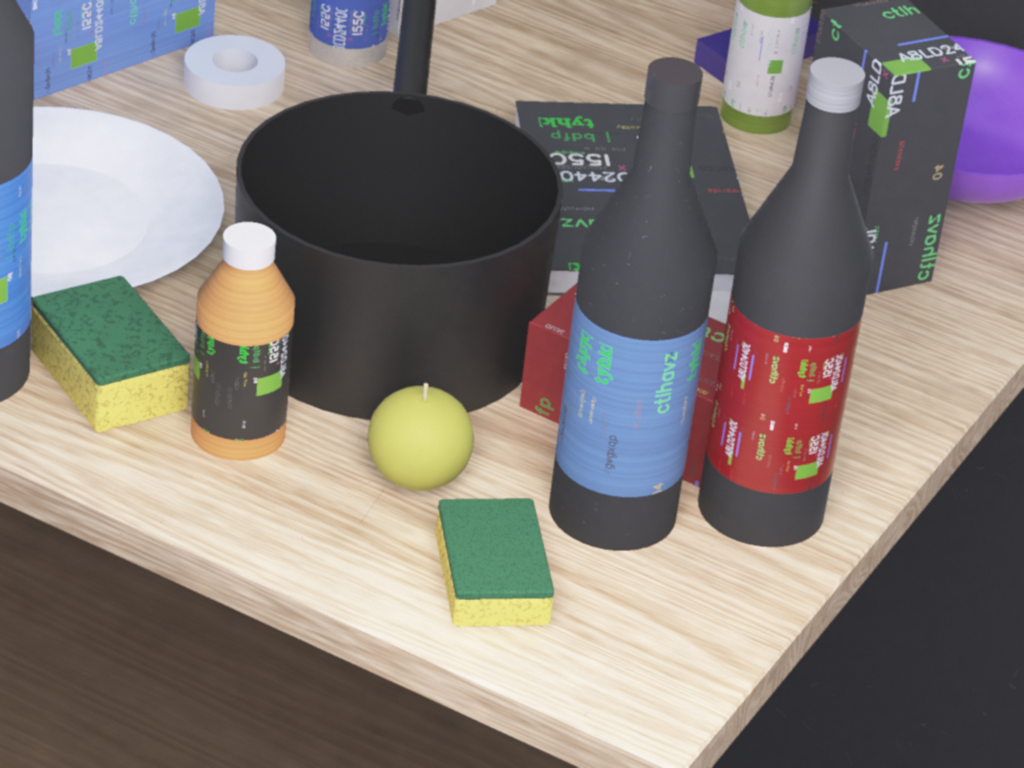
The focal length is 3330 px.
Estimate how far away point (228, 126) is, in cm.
227.7
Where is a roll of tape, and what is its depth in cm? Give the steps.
Location: (234, 72)
Opposite edges: (184, 72), (284, 72)
Apparent size = 284 - 184 = 100 px
Real size: about 6.9 cm
Depth = focal length * real size / apparent size = 3330 * 6.9 / 100 = 229.8 cm
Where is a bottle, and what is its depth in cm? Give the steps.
Location: (791, 333)
Opposite edges: (731, 291), (862, 312)
Apparent size = sqrt((862 - 731)^2 + (312 - 291)^2) = 133 px
Real size: about 7.5 cm
Depth = focal length * real size / apparent size = 3330 * 7.5 / 133 = 187.8 cm
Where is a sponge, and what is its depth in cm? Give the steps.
Location: (110, 353)
Opposite edges: (63, 390), (156, 316)
Apparent size = sqrt((156 - 63)^2 + (390 - 316)^2) = 119 px
Real size: about 7.1 cm
Depth = focal length * real size / apparent size = 3330 * 7.1 / 119 = 198.7 cm
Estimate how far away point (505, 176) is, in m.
2.111
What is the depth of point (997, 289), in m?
2.204
